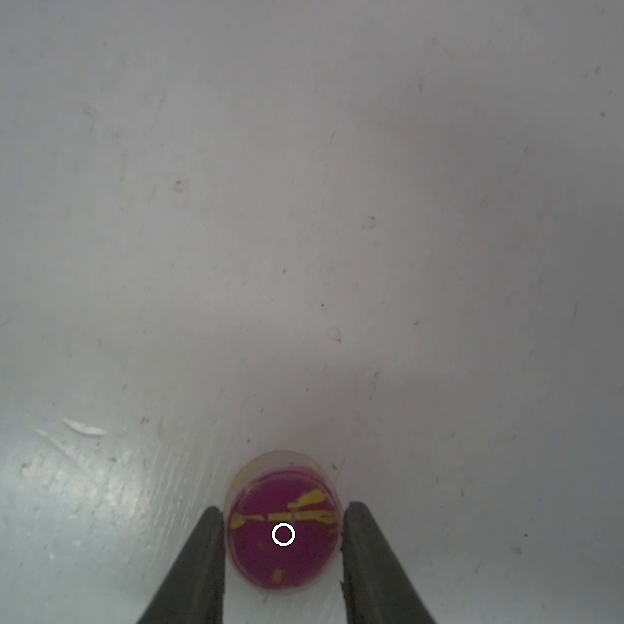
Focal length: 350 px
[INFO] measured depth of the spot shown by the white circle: 8.3 centimeters
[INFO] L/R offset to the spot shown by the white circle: right by 0.4 centimeters
